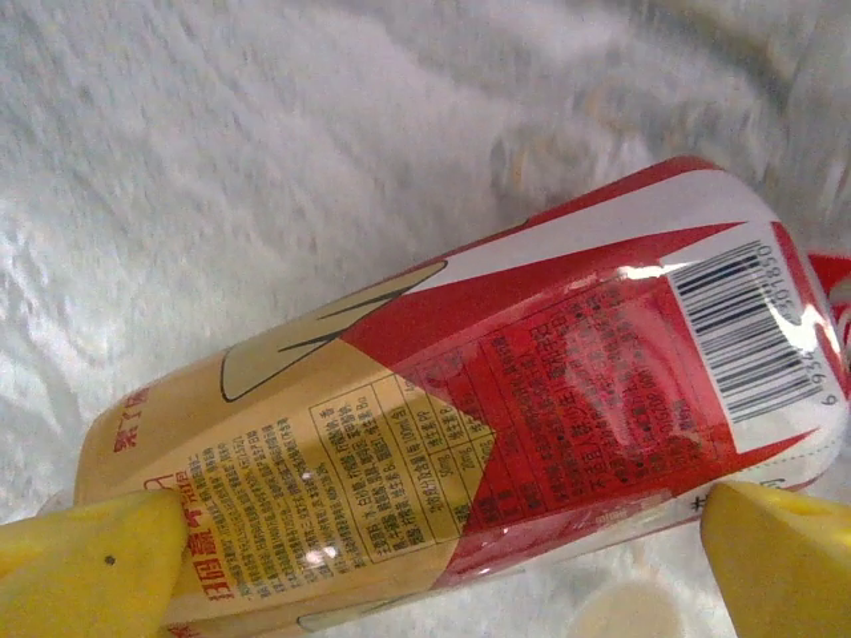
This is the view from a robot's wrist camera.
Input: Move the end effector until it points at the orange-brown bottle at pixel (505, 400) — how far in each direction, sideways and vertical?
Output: right: 1.1 cm, then up: 2.3 cm
